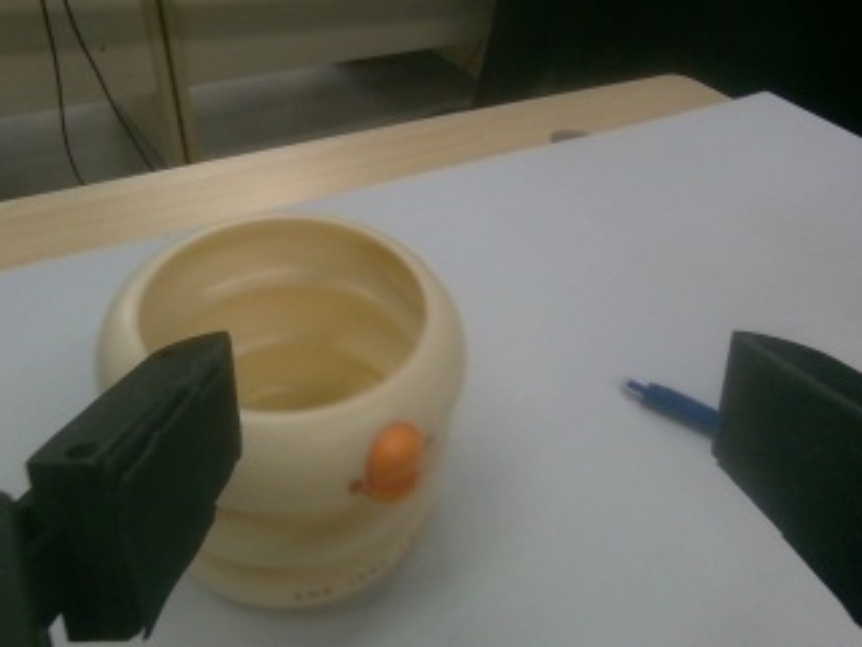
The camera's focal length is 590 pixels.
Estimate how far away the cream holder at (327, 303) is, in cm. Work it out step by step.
Actual span ~ 12.7 cm
Opposite edges: (220, 228), (386, 570)
Apparent span = sqrt((386 - 220)**2 + (570 - 228)**2) = 380 px
Depth = focal length * actual span / apparent span = 590 * 12.7 / 380 = 19.7 cm
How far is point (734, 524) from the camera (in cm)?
24.2
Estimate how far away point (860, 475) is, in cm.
6.8
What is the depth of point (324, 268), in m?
0.20
